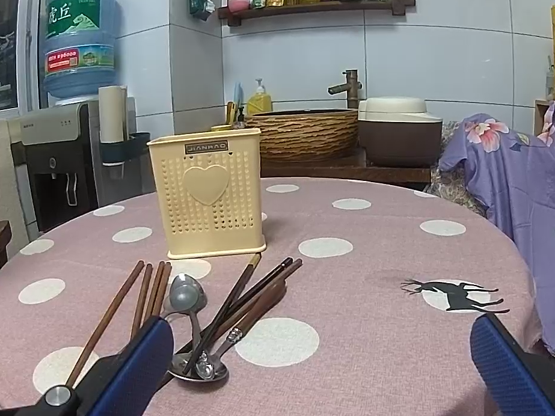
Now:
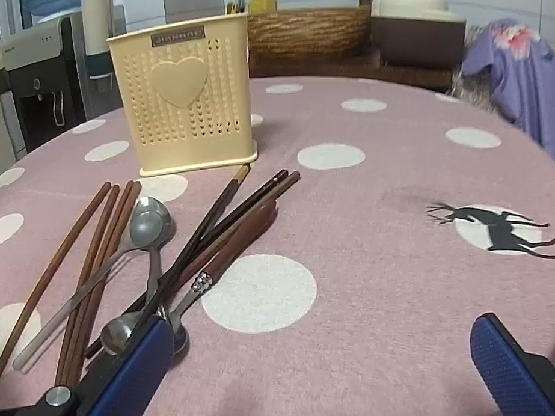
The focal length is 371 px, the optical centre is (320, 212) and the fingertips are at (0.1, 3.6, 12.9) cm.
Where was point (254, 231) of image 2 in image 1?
[270, 301]
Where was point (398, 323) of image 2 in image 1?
[378, 359]
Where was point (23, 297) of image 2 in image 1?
[79, 343]
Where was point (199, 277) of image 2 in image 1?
[232, 331]
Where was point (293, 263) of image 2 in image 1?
[301, 323]
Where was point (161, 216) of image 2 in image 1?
[196, 289]
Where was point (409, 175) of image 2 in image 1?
[388, 261]
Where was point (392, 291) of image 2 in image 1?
[373, 340]
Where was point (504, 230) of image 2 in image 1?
[460, 296]
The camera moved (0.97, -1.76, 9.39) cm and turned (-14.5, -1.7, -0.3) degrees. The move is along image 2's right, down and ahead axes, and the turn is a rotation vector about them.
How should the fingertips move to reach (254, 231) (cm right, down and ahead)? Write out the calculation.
Same point in image 1: (270, 301)
Lens distortion: small
With the camera's turn undone = (270, 301) rotated by (14.5, 1.7, 0.3) degrees = (282, 205)
Shift in x = 282 - 254 = 28 px
Pixels from centre = 282 - 320 = -38 px
Depth = (focal length · move right - pixels from centre · move ahead) / shift = (371 · 0.97 - (-38) · 9.39) / 28 = (359.87 - (-356.82)) / 28 = 716.69 / 28 = 25.6 cm
Right of the camera = (x - centre x) · depth / focal length = (254 - 320) · 25.6 / 371 = -4.6 cm
Down from the camera = (y - centre y) · depth / focal length = (231 - 212) · 25.6 / 371 = 1.3 cm
Offset = (right, down, depth) - fingertips = (-4.6, 1.3, 25.6) - (0.1, 3.6, 12.9) = (-4.7, -2.3, 12.7) cm
Between the fingers? no
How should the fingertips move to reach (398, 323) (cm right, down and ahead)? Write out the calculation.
Same point in image 1: (378, 359)
Lens distortion: too large to triangulate
Estimated depth ≈ 19.4 cm
Right of the camera ≈ 4.3 cm
Down from the camera ≈ 6.1 cm
Offset = (right, down, depth) - fingertips = (4.3, 6.1, 19.4) - (0.1, 3.6, 12.9) = (4.2, 2.5, 6.5) cm
Between the fingers? no
